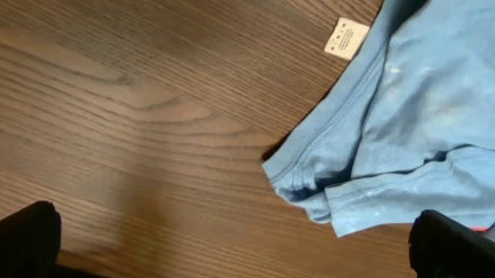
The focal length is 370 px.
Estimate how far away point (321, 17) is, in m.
0.249
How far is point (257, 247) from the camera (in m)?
0.347
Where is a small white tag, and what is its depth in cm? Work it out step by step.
Pixel: (348, 36)
Opposite edges: (337, 56), (355, 21)
Span in the image = √((355 − 337)² + (56 − 21)²) = 39 px
Real span ≈ 2.6 cm
Distance = focal length × real span / span in the image = 370 × 2.6 / 39 = 24.7 cm
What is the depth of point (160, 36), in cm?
24.7
